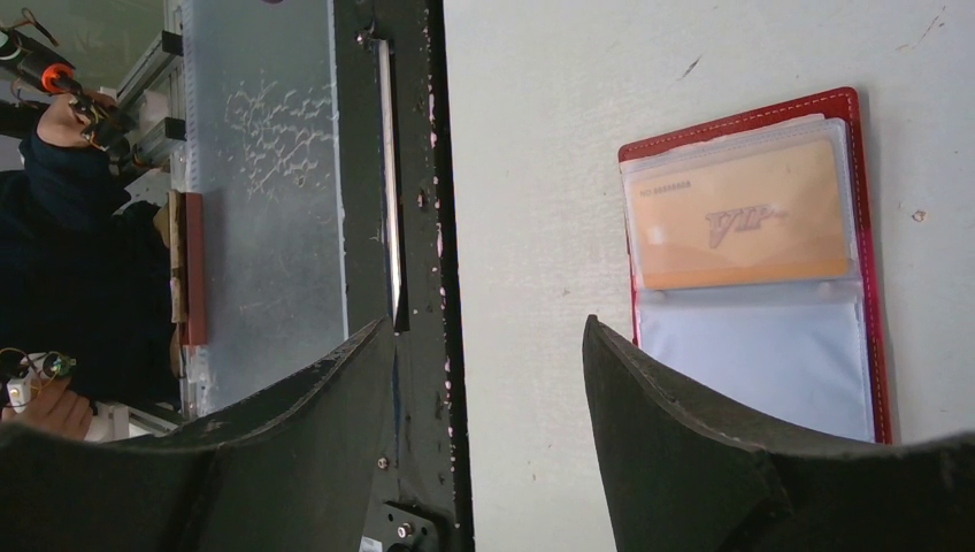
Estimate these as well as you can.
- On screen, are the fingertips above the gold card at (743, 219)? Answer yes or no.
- No
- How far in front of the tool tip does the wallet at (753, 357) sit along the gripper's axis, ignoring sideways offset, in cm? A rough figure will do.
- Around 3 centimeters
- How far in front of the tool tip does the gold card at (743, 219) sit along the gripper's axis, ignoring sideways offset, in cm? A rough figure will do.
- Around 7 centimeters
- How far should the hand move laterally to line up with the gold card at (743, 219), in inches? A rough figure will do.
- 4 inches to the right
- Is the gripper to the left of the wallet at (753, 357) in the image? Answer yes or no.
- Yes
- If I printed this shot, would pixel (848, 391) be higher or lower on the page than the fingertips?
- Lower
